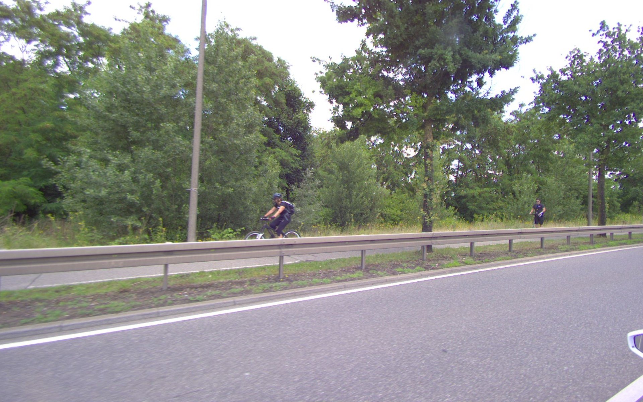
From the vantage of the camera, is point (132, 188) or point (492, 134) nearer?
point (132, 188)

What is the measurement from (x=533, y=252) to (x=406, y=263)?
5103 mm

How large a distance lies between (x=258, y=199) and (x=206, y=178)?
2.92 meters

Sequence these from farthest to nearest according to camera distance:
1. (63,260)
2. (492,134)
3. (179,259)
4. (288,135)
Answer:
(492,134), (288,135), (179,259), (63,260)

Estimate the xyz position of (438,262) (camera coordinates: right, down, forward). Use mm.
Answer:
(2726, 1356, 7864)

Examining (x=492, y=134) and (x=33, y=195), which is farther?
(x=492, y=134)

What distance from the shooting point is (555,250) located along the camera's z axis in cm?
1055

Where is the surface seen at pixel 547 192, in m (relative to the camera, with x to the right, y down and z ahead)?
(16.70, -0.77, 24.67)

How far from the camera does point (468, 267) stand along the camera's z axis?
7774mm

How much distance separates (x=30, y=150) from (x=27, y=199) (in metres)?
2.26

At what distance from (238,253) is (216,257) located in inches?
14.7

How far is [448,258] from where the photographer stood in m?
8.50

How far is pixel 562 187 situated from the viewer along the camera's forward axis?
27.4m

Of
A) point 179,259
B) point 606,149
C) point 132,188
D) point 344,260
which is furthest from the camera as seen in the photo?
point 606,149

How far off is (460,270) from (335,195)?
34.5ft

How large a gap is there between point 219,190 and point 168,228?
209 centimetres

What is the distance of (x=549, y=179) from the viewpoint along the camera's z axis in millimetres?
25004

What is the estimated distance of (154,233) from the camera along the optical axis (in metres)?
9.59

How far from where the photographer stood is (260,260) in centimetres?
790

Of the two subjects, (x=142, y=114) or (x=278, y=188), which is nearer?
(x=142, y=114)

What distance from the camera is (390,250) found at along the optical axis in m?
9.50

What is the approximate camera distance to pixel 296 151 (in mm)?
20724

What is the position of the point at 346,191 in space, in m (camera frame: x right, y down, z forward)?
(1.25, -0.64, 18.08)
